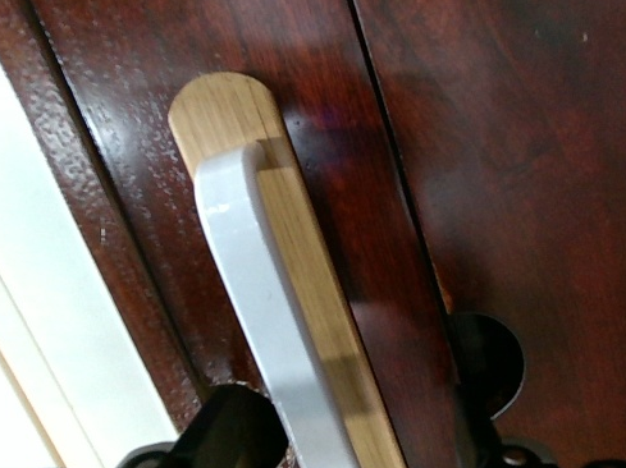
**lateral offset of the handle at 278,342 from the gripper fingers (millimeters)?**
Around 13 millimeters left.

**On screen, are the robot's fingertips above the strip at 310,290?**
No.

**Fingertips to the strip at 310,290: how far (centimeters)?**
3.7 centimeters.

